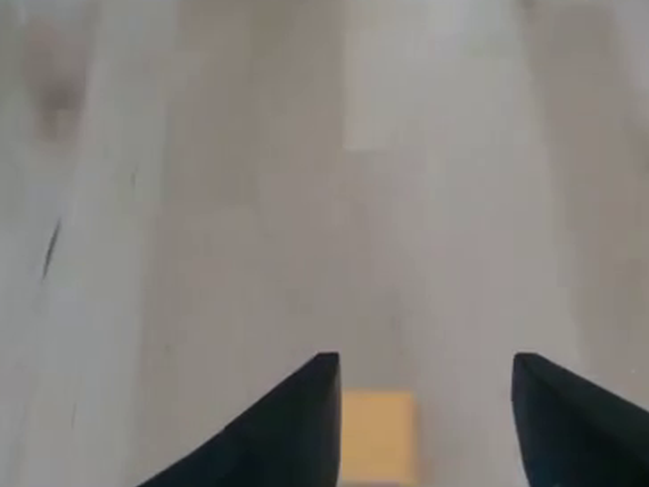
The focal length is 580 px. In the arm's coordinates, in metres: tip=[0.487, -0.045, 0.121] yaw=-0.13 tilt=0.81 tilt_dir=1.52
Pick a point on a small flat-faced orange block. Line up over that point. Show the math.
Small flat-faced orange block: pixel (380, 436)
Where the gripper would land: (424, 480)
Gap right in the picture ≈ -0.016 m
Gap up in the picture ≈ 0.016 m
Picture right, in the arm's axes = (cos(yaw), sin(yaw)) = (cos(-0.13), sin(-0.13)) = (0.992, -0.130)
Picture up, in the arm's axes = (-sin(yaw), cos(yaw)) = (0.130, 0.992)
Move = gap right × picture right + gap up × picture up = -0.016 × (0.992, -0.130) + 0.016 × (0.130, 0.992) = (-0.014, 0.018) m
Goal = tip + move = (0.487, -0.045) + (-0.014, 0.018) = (0.473, -0.027) m
Length of the move = √((-0.014)² + 0.018²) = 0.023 m
Lined up before moving (within 0.02 m)? 0.023 ≥ 0.02, so no
